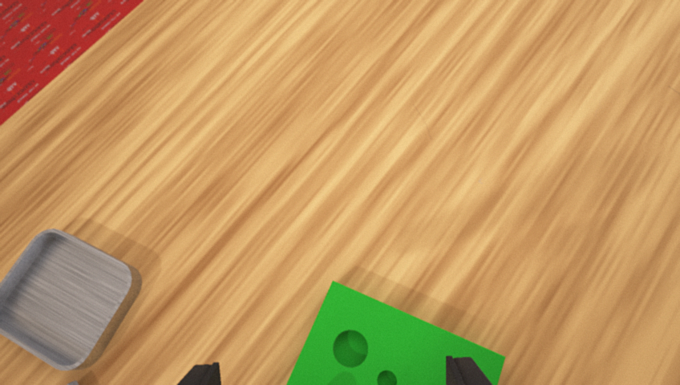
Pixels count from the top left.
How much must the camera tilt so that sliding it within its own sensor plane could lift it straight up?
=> approx. 68 deg
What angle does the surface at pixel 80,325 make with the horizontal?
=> approx. 0 deg
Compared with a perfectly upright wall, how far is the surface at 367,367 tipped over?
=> approx. 90 deg
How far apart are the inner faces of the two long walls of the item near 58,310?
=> approx. 2 inches
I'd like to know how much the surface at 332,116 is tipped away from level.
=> approx. 0 deg
